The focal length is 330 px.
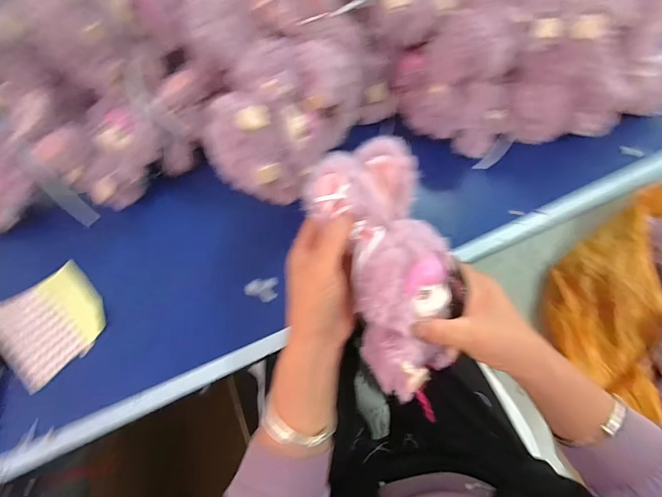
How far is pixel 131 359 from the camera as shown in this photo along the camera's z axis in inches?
15.42

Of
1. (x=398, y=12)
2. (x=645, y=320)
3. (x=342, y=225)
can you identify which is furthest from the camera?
(x=645, y=320)

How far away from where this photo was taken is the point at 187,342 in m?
0.44

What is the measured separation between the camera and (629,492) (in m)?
0.26

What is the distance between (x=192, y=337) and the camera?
0.44 metres

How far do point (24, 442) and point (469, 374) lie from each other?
518mm

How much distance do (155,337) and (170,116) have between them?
0.980ft

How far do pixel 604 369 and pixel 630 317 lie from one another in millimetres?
139

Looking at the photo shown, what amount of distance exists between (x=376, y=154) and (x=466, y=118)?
0.705ft

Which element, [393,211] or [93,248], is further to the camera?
[93,248]

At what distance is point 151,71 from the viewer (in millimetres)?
444

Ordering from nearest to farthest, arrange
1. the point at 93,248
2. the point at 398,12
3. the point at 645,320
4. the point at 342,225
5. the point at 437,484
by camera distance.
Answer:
the point at 342,225
the point at 437,484
the point at 398,12
the point at 93,248
the point at 645,320

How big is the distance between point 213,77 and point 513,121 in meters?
0.42

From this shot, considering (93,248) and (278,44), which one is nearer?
(278,44)

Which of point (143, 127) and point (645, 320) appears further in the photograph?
point (645, 320)

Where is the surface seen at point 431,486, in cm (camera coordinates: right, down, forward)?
(11.4, 26.7, 36.6)

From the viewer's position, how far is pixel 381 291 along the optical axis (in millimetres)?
263

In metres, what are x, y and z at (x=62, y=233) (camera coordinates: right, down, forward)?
(-0.383, -0.021, 0.470)

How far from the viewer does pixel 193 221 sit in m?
0.49

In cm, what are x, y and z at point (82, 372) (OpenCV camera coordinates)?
(-28.1, 14.1, 37.3)

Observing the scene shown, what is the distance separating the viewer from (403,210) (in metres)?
0.31

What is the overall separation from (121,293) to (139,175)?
0.16 metres

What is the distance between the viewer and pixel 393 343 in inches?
10.53
